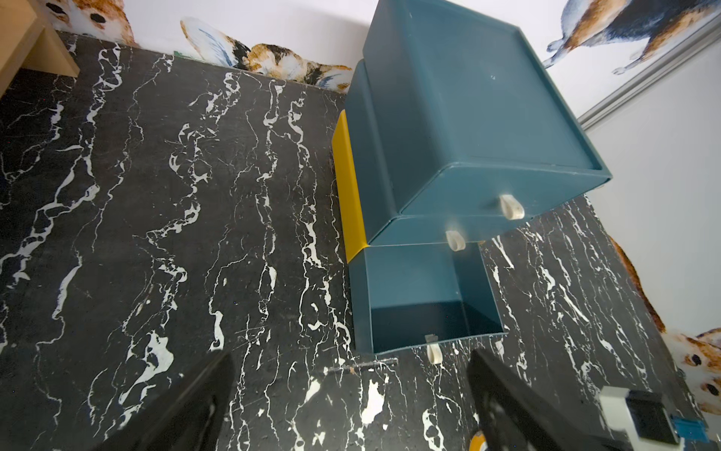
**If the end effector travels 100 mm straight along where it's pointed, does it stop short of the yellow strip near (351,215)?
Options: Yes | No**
Yes

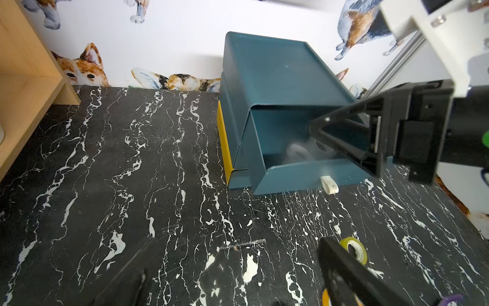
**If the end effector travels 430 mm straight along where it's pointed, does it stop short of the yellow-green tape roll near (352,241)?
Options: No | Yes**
No

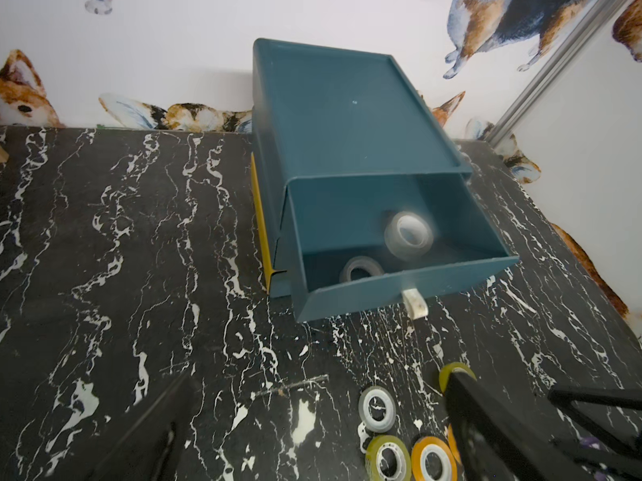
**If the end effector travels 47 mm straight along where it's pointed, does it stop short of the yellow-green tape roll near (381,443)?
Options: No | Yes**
Yes

